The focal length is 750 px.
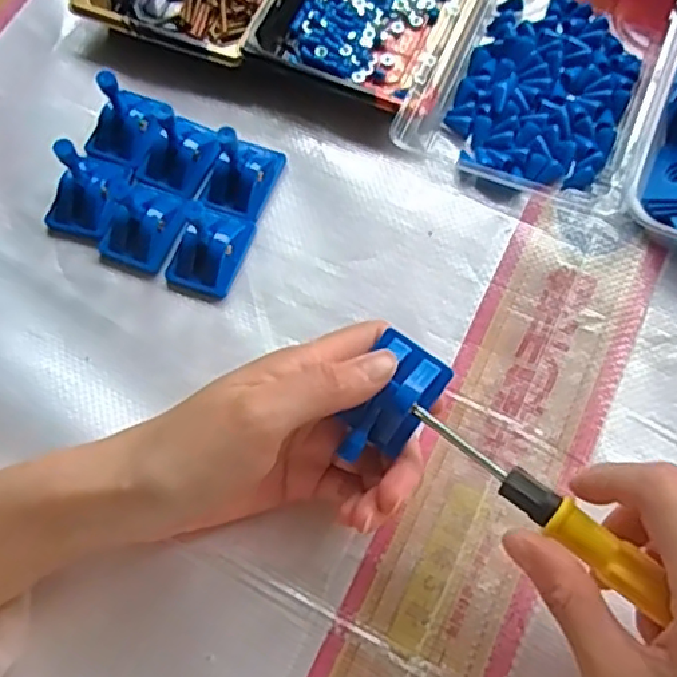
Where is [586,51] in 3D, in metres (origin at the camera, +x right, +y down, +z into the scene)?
(0.141, -0.163, 0.420)

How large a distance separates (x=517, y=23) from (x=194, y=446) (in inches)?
12.27

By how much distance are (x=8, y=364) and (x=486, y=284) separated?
0.238 metres

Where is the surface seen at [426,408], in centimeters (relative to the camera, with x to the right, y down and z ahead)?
(3.6, 2.9, 30.7)

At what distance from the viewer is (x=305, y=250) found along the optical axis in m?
0.389

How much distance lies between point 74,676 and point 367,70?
1.104ft

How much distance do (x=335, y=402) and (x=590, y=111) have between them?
23.3 centimetres

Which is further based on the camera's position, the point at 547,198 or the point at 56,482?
the point at 547,198

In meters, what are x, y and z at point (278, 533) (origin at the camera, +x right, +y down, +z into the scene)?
(-0.026, 0.086, 0.337)

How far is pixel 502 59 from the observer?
419mm

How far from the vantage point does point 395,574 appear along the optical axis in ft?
1.070

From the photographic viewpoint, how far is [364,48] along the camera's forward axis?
0.430m

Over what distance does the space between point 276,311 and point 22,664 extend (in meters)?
0.188

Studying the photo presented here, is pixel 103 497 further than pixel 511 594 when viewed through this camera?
No

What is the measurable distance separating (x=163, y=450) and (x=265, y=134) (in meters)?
0.205

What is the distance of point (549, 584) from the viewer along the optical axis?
26.0cm

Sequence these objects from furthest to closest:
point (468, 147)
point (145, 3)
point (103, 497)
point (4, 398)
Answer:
point (145, 3) > point (468, 147) > point (4, 398) > point (103, 497)

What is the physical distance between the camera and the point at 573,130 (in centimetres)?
40.0

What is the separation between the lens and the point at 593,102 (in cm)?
40.6

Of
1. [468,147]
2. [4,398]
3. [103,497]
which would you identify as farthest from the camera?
[468,147]

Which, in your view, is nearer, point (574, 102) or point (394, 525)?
point (394, 525)

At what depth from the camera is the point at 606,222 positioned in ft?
1.258

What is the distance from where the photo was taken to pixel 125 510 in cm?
28.6
